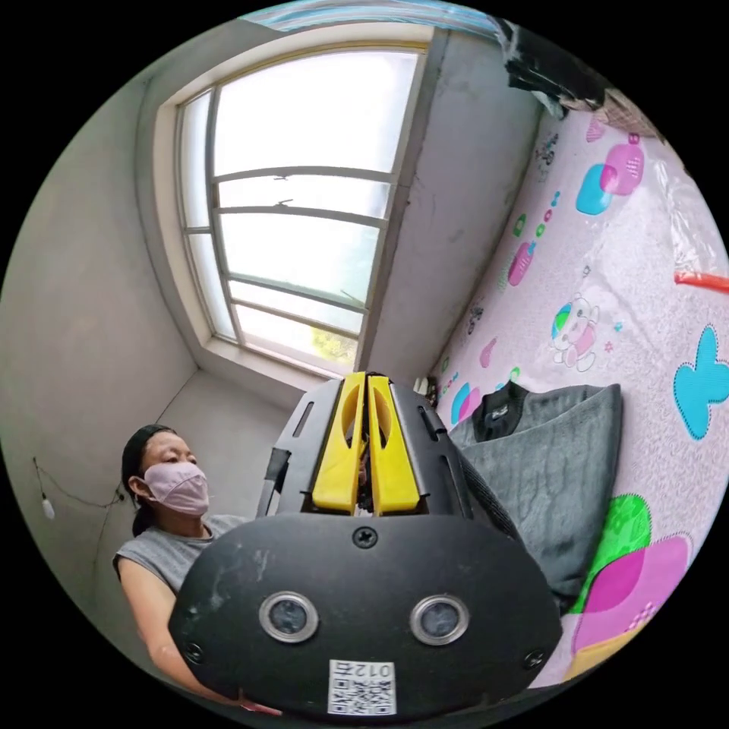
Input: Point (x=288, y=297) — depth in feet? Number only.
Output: 5.0
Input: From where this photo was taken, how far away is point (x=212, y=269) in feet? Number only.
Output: 5.0
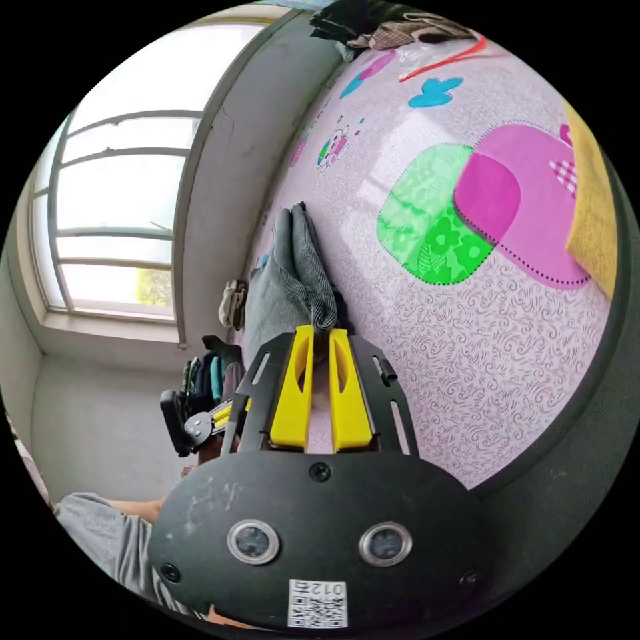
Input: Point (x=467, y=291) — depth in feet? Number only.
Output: 0.4
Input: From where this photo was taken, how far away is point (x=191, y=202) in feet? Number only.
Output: 2.4
